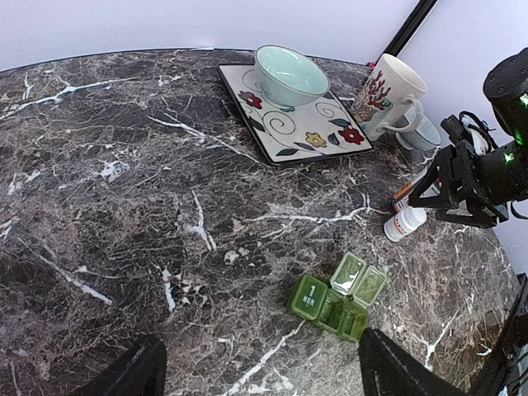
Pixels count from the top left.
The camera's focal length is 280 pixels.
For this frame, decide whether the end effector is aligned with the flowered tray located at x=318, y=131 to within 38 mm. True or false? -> False
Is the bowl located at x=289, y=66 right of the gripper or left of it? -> Right
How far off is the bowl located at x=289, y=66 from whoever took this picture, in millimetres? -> 413 mm
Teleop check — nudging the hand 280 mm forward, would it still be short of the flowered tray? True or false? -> True
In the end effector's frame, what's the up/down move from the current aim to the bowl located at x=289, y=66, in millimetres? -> 111 mm up
